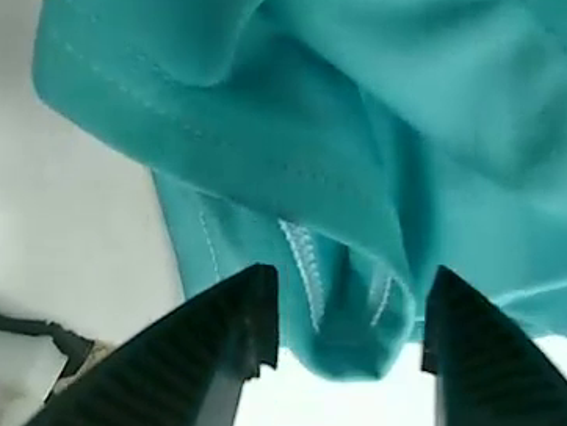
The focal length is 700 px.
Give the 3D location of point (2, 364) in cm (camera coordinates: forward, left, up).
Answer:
(18.4, 7.1, -3.8)

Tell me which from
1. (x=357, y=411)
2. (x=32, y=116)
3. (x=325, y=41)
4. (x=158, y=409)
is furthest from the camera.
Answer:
(x=357, y=411)

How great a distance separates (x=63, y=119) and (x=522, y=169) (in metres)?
0.10

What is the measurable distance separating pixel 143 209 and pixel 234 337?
0.192 ft

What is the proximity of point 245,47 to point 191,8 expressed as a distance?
1.1cm

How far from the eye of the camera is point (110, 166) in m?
0.16

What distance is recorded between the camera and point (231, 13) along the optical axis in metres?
0.12

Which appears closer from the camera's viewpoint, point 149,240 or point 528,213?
point 528,213

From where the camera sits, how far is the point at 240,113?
0.13 metres

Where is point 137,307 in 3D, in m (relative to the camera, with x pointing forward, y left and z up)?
(0.180, 0.037, -0.024)

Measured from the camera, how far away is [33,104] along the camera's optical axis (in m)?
0.15

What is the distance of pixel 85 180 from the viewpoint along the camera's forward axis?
0.531ft

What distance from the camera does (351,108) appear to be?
131 mm

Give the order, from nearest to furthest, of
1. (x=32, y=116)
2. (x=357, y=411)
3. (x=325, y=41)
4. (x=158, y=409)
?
(x=158, y=409), (x=325, y=41), (x=32, y=116), (x=357, y=411)

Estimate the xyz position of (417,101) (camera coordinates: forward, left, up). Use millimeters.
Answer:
(126, -24, 20)

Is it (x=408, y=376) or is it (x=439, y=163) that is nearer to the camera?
(x=439, y=163)

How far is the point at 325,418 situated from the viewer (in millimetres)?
191

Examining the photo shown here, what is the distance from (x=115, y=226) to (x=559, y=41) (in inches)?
4.11

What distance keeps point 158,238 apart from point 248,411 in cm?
5.9

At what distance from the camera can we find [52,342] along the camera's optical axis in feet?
0.62

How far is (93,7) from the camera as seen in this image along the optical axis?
0.419 ft

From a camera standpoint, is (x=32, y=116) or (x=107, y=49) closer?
(x=107, y=49)

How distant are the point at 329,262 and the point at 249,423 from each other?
0.234 ft
